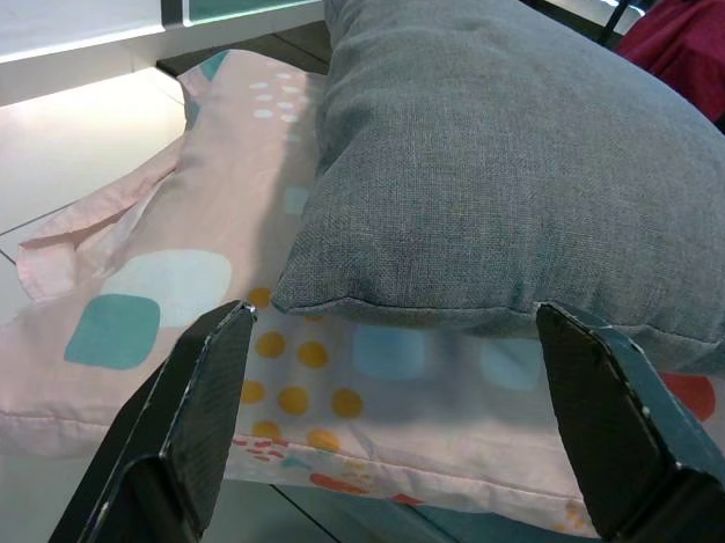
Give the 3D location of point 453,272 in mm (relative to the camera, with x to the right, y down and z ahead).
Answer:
(29, 0, 153)

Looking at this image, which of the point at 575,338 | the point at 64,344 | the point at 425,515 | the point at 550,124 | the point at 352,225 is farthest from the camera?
the point at 425,515

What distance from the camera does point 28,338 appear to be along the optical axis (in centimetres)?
24.1

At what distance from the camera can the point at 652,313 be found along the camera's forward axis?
176 mm

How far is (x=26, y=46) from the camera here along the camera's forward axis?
3.475 ft

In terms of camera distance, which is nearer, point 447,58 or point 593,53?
point 447,58

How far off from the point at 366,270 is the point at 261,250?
0.452 ft

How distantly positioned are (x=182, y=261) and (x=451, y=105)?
16.3 cm

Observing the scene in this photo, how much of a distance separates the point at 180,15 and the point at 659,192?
59.17 inches

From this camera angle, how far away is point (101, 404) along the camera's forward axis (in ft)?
0.737

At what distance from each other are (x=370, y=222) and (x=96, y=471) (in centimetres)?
10.7

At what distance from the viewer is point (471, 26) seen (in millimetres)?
262

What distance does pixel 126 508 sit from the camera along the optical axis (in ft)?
0.212

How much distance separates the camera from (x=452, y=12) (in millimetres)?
286

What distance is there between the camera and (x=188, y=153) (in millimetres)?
327

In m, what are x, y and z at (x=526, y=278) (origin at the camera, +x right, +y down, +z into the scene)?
(0.054, 0.002, 0.159)

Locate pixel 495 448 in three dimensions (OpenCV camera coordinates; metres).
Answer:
(0.068, 0.092, 0.248)

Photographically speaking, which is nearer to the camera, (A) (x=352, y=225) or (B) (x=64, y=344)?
(A) (x=352, y=225)

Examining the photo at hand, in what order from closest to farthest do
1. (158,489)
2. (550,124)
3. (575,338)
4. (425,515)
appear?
(158,489), (575,338), (550,124), (425,515)

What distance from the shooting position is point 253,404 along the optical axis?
9.31 inches

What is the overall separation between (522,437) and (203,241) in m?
0.204

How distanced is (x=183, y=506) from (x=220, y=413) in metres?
0.018

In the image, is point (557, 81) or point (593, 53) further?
point (593, 53)
